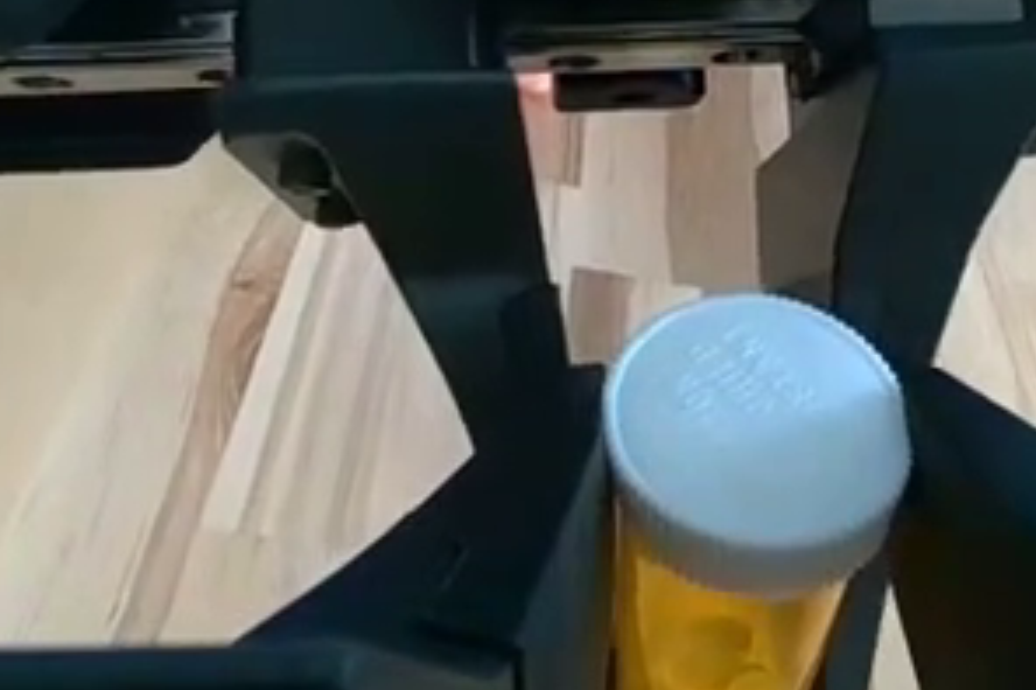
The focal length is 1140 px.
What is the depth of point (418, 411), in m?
0.320
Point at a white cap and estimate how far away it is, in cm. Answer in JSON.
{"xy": [757, 439], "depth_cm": 9.6}
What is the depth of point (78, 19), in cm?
10.0
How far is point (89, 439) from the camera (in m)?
0.291
